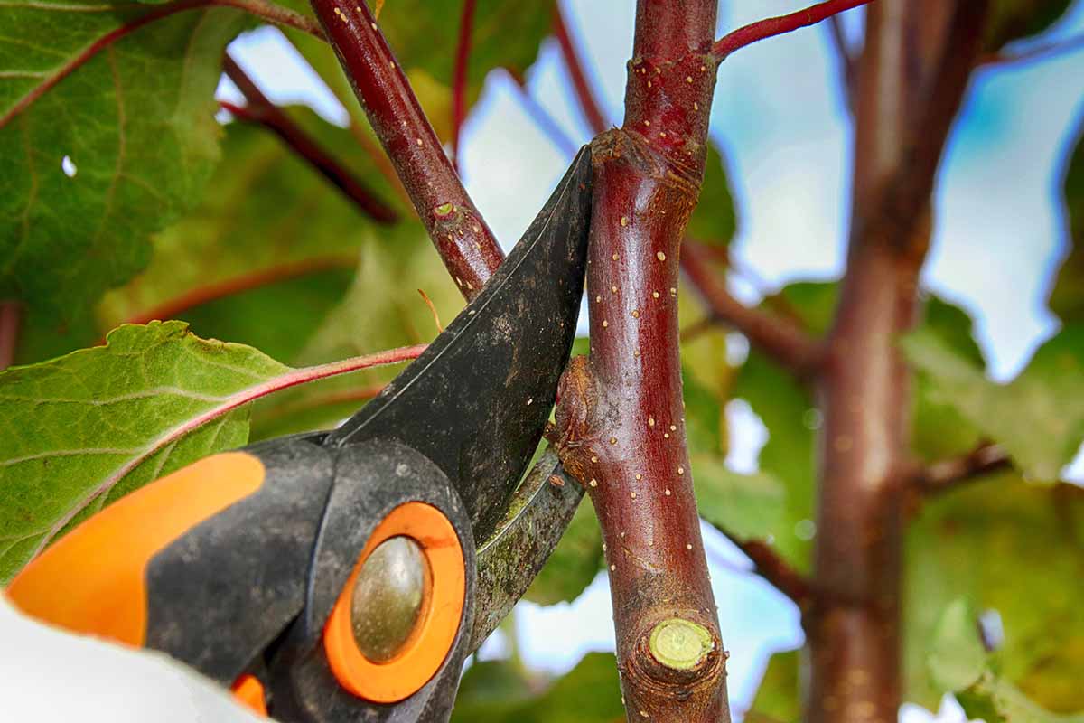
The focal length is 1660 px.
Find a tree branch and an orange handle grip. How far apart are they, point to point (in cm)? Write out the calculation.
Tree branch: at (303, 145), depth ≈ 39.2 cm
Orange handle grip: at (126, 552), depth ≈ 23.2 cm
Offset in the image plane ≈ 7.8 cm
Depth offset = 39.2 - 23.2 = 16.0 cm
Straight-line distance = sqrt(offset in the image plane^2 + depth offset^2) = sqrt(7.8^2 + 16.0^2) = 17.8 cm
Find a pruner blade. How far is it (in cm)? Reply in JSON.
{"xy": [494, 364], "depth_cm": 25.9}
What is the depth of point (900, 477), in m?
0.412
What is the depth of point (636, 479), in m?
0.266
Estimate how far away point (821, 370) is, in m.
0.437
